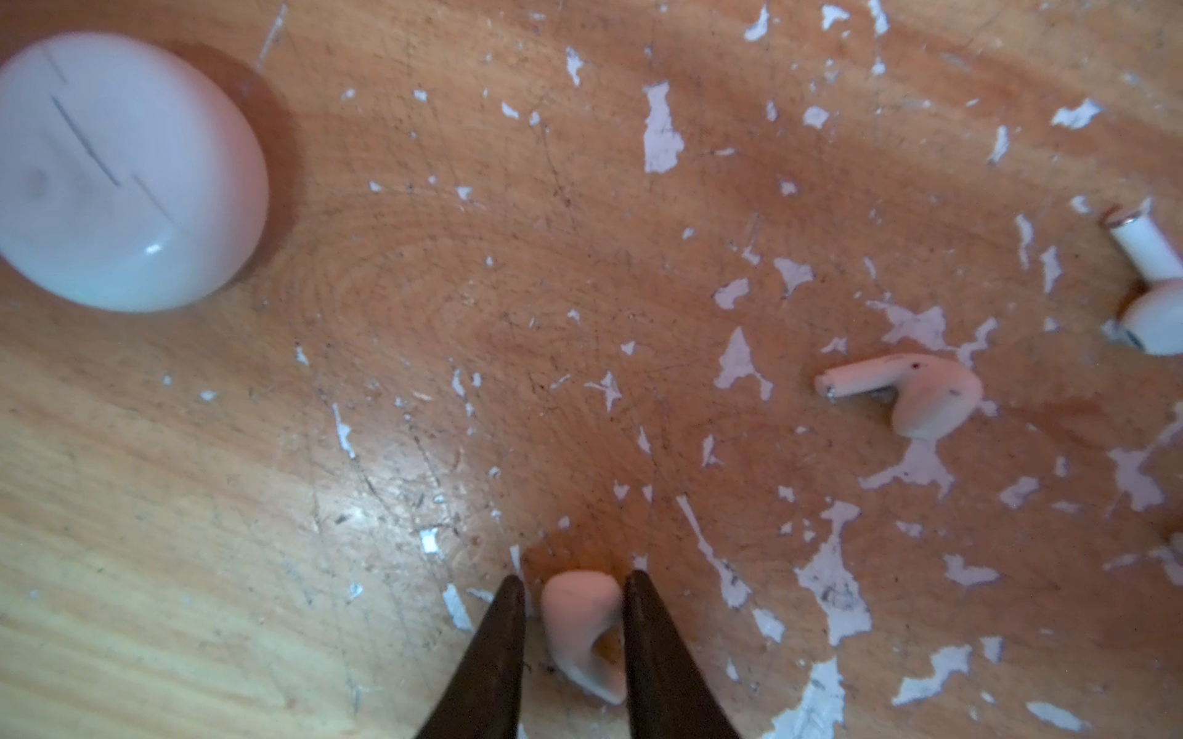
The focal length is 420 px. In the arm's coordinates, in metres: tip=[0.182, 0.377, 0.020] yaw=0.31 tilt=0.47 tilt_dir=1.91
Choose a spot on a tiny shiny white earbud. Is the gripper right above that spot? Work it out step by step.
Tiny shiny white earbud: at (579, 631)
Going straight down, the gripper lands at: (572, 594)
Error right in the picture ≈ 0.002 m
Error up in the picture ≈ -0.008 m
Picture right, in the arm's axes = (cos(yaw), sin(yaw)) = (cos(0.31), sin(0.31)) = (0.952, 0.305)
Picture up, in the arm's axes = (-sin(yaw), cos(yaw)) = (-0.305, 0.952)
Move = error right × picture right + error up × picture up = 0.002 × (0.952, 0.305) + (-0.008) × (-0.305, 0.952) = (0.004, -0.007) m
New position = tip + move = (0.182, 0.377) + (0.004, -0.007) = (0.186, 0.370) m
Distance to move = √(0.004² + (-0.007)²) = 0.008 m
Lined up (within 0.02 m)? 0.008 < 0.02, so yes
